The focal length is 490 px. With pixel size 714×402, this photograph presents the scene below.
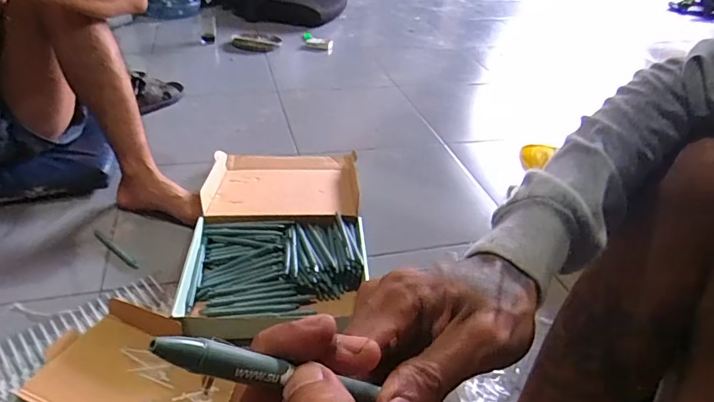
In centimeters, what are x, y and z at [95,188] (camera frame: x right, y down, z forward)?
(-54.2, -2.5, 101.4)

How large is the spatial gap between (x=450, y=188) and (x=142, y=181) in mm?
663

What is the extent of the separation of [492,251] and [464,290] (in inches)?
1.92

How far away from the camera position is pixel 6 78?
3.155ft

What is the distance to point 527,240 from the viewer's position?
28.2 centimetres

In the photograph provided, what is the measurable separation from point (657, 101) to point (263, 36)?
1.683 meters

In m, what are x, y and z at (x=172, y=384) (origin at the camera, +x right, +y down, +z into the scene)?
(-0.259, 0.258, 0.688)

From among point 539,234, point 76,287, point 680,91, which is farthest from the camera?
point 76,287

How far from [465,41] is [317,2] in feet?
2.171

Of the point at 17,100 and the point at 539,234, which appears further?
the point at 17,100

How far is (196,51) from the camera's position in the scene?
68.61 inches

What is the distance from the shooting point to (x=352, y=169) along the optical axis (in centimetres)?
113.7

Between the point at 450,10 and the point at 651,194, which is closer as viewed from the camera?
the point at 651,194

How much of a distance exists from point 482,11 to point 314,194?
179.6 cm

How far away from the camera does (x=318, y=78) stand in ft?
5.291

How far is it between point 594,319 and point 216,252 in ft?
2.161

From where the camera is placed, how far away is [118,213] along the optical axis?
3.200 feet

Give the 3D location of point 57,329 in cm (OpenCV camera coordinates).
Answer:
(-45.8, 19.7, 74.9)

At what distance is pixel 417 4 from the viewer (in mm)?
2318

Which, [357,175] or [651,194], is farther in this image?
[357,175]

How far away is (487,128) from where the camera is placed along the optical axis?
66.04 inches

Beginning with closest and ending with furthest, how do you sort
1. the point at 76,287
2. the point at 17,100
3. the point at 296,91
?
1. the point at 76,287
2. the point at 17,100
3. the point at 296,91

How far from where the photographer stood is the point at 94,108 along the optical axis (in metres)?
0.917
